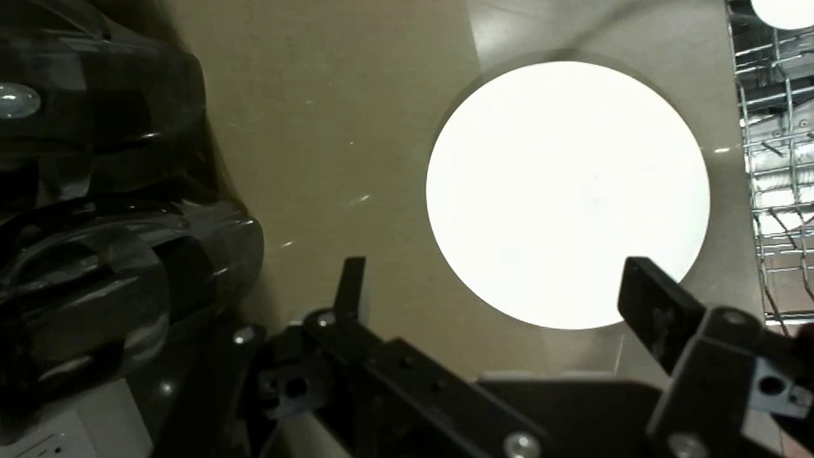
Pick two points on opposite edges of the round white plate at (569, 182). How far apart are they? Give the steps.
Real span ≈ 21.1 cm
Edge pixels: (453, 270), (679, 115)
Span in the image = √((679 - 453)² + (270 - 115)²) = 274 px
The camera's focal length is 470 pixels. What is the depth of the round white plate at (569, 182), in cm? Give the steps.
Depth = focal length × real span / span in the image = 470 × 21.1 / 274 = 36.2 cm
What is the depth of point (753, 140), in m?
0.568
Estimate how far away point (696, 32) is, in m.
0.286
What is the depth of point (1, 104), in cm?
36.5
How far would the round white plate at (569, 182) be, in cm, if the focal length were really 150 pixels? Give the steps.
Depth = focal length × real span / span in the image = 150 × 21.1 / 274 = 11.6 cm
